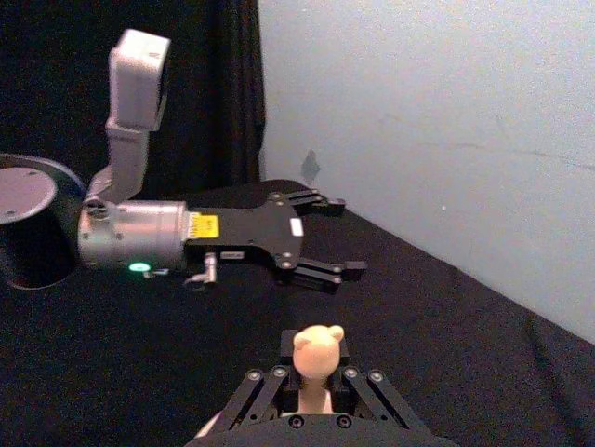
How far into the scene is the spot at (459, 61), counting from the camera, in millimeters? I'd estimate 455 millimetres.
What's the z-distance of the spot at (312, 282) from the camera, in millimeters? Looks like 298 millimetres.
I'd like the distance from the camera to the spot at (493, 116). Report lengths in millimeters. Roughly 434 millimetres.
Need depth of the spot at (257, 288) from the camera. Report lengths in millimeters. Roughly 473 millimetres.
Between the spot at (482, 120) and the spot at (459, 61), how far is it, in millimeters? My estimate is 80 millimetres.
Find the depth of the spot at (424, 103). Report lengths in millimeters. About 513 millimetres.
